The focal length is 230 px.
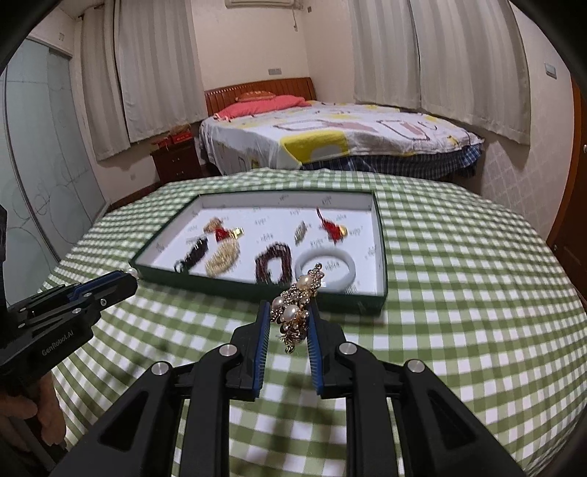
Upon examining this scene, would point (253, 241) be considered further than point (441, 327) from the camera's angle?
Yes

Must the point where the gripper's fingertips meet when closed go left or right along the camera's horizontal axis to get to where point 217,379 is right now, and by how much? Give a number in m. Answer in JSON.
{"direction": "left", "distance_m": 0.022}

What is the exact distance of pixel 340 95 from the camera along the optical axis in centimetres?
204.1

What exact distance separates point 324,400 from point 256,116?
6.418 feet

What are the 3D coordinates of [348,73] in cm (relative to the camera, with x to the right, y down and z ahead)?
(66.6, -188.9, 174.9)

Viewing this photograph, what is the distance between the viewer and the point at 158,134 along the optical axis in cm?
188.2

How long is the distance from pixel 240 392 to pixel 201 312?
0.625 ft

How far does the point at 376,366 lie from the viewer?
6.3 centimetres

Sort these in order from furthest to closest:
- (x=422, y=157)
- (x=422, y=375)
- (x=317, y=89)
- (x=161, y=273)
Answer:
(x=317, y=89) > (x=422, y=157) > (x=161, y=273) > (x=422, y=375)

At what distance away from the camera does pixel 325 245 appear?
293mm

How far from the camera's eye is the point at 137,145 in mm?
1873

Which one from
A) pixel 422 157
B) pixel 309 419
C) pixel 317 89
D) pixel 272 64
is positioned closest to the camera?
pixel 309 419

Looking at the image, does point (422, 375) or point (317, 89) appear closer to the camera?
point (422, 375)

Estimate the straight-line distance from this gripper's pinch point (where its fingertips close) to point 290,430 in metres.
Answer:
0.098

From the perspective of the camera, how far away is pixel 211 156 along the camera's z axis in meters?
1.842

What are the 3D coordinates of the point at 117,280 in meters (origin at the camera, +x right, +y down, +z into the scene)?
(-0.132, 0.022, 0.140)

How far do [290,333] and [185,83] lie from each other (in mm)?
2639

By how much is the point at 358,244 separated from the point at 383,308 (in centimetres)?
10.3

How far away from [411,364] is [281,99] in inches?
95.72

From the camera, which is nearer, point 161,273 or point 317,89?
point 161,273

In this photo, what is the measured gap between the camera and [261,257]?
0.919 ft

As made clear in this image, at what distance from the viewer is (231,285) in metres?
0.223

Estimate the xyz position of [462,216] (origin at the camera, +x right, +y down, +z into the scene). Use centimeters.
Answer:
(32.3, -6.4, 31.3)

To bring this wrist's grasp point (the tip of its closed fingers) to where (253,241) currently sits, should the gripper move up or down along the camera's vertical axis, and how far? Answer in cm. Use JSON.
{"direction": "up", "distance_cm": 5.2}

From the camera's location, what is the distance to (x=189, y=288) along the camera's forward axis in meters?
0.257

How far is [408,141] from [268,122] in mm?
641

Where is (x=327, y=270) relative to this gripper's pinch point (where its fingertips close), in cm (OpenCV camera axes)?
(4.7, -1.4, 12.8)
